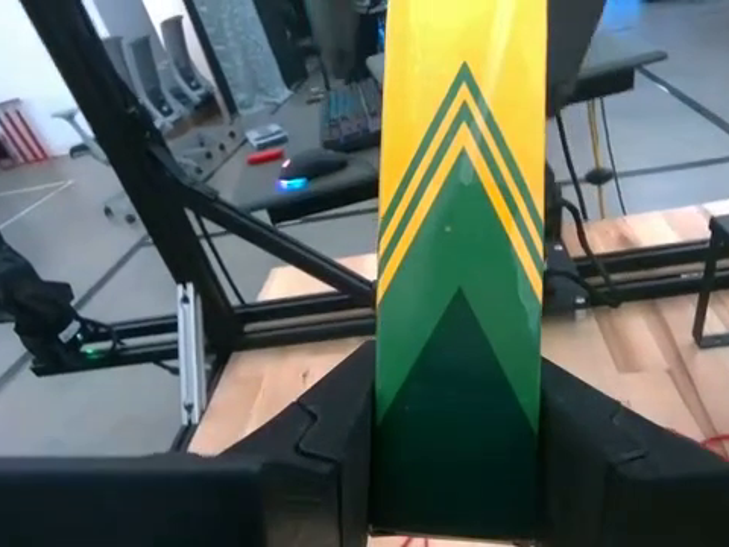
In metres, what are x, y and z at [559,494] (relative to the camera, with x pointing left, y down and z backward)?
(-0.031, 0.035, -0.074)

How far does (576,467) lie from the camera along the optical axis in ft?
0.22

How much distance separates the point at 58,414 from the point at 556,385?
2325 millimetres

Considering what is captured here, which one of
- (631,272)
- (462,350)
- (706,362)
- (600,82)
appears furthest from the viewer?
(600,82)

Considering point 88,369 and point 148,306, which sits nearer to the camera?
point 88,369

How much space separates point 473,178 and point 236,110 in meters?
5.10

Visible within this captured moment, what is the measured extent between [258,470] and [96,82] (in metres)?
0.52

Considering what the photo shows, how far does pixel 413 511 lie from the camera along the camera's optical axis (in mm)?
79

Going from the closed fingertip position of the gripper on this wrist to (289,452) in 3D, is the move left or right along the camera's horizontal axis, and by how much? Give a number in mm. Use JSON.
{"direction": "left", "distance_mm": 28}

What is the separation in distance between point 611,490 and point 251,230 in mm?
492

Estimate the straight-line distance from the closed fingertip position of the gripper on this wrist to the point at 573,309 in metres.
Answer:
0.45

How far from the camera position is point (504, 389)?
0.07m

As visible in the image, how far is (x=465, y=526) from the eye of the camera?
0.08 meters

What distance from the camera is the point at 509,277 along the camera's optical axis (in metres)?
0.07

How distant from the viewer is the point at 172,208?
0.52 m

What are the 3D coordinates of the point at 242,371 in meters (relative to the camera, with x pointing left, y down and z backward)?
(0.141, 0.114, -0.585)

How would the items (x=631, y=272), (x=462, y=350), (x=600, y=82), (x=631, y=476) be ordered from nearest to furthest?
(x=631, y=476)
(x=462, y=350)
(x=631, y=272)
(x=600, y=82)

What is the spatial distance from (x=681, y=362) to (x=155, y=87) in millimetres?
4513

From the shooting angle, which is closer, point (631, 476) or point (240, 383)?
point (631, 476)

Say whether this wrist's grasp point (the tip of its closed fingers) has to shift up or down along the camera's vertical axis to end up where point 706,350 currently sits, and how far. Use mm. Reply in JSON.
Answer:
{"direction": "down", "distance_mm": 53}

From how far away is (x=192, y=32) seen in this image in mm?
4442

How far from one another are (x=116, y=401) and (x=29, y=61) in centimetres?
329.2

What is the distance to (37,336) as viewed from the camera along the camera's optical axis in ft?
2.11

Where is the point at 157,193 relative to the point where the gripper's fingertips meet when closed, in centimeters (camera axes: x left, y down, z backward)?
(22.5, -9.9, -40.2)

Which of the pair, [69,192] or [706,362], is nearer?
[706,362]

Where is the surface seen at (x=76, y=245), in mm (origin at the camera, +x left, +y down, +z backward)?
(1855, -181, -3332)

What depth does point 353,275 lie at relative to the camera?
54.7 cm
